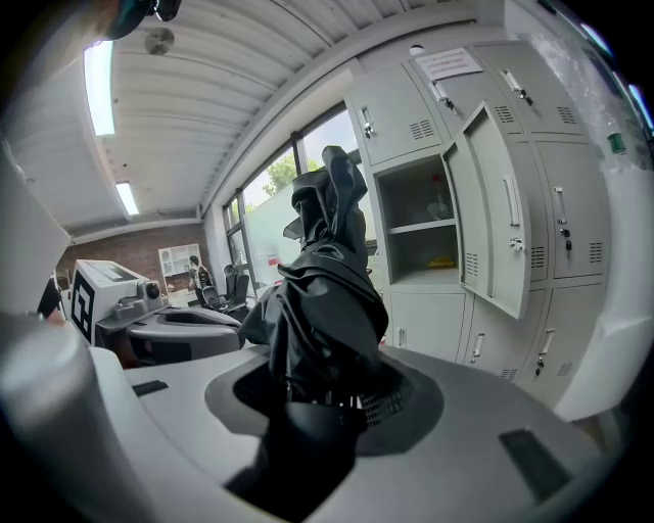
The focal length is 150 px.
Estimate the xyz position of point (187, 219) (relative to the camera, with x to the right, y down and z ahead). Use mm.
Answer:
(-3622, -1123, 3128)

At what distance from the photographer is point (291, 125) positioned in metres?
1.430

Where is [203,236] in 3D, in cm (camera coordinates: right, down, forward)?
(-333.1, -69.9, 350.6)

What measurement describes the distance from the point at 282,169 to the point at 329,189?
7.310 ft

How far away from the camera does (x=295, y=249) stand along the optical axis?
6.432 feet

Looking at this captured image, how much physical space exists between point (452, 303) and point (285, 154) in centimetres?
231.9

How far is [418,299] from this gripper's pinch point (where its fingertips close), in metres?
0.515

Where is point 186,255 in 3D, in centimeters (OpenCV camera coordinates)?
(-359.6, -16.4, 315.0)

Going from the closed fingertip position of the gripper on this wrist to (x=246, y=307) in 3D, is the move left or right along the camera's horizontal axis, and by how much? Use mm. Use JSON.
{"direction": "left", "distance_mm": 1075}

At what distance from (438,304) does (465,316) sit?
101mm

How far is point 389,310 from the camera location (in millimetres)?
566

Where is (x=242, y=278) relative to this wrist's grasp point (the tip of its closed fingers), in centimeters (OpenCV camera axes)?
(-116.2, 17.1, 187.6)

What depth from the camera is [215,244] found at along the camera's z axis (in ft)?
10.309

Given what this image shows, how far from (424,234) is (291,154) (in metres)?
1.858

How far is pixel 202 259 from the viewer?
11.371 feet

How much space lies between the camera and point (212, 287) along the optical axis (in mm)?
2082

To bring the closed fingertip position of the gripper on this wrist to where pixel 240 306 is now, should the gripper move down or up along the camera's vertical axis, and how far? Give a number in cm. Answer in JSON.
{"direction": "down", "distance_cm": 55.6}

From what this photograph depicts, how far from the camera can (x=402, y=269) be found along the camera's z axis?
2.385 feet

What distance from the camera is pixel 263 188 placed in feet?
7.307

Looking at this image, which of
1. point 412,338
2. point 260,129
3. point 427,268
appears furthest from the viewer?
point 260,129

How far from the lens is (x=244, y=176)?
2301 millimetres

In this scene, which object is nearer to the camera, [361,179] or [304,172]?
[361,179]

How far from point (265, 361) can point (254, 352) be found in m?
0.010

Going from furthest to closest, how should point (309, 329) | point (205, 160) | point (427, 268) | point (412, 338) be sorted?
point (205, 160) > point (427, 268) > point (412, 338) > point (309, 329)

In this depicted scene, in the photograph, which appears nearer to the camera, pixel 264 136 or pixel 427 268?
pixel 427 268

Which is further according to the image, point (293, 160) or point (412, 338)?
point (293, 160)

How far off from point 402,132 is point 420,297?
22.92 inches
